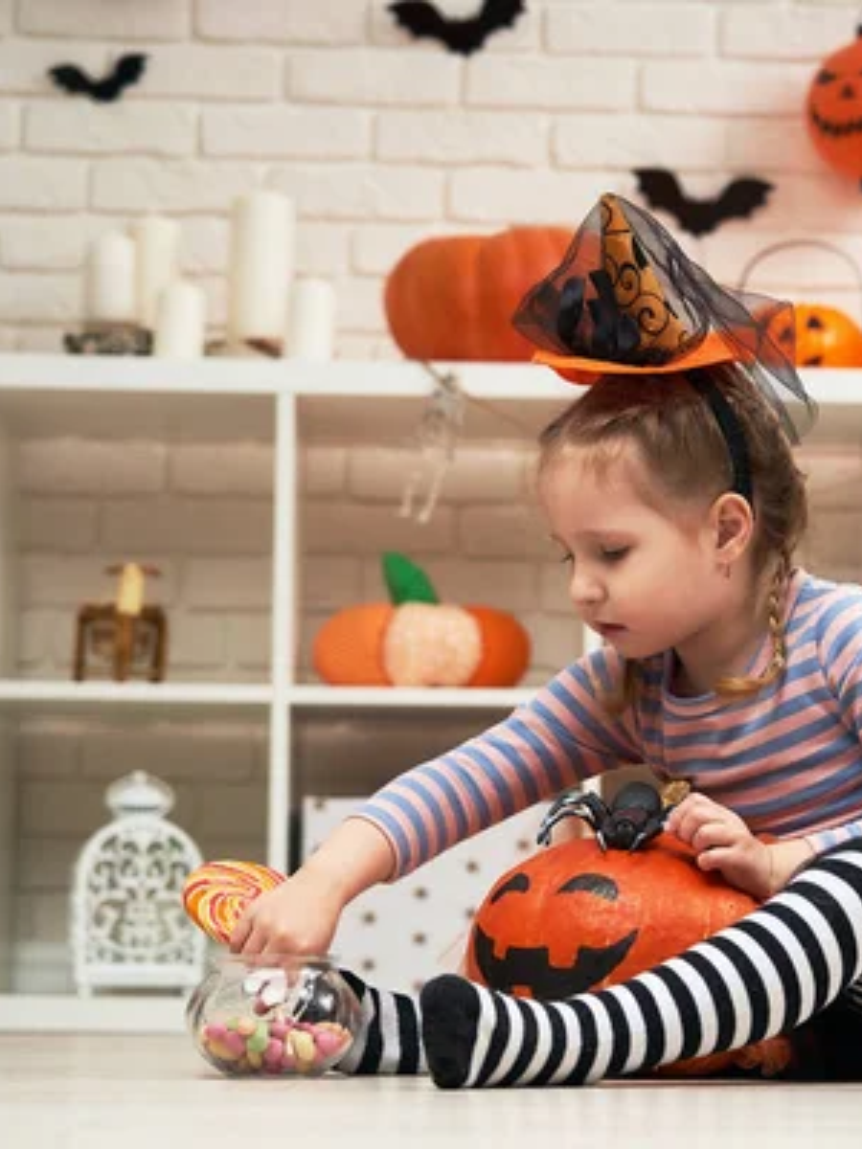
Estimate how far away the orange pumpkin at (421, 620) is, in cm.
330.9
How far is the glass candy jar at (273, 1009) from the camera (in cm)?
178.3
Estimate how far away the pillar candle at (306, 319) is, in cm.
335.4
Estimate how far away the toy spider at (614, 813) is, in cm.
192.7
